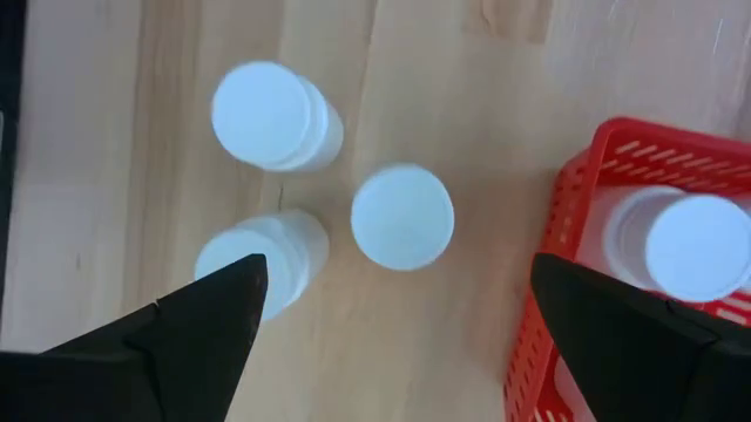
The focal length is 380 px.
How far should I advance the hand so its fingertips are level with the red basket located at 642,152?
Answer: 5.8 centimetres
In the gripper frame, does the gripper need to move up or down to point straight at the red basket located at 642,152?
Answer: up
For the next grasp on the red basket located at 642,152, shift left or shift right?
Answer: right
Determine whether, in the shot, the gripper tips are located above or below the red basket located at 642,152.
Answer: below
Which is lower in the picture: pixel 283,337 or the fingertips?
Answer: pixel 283,337
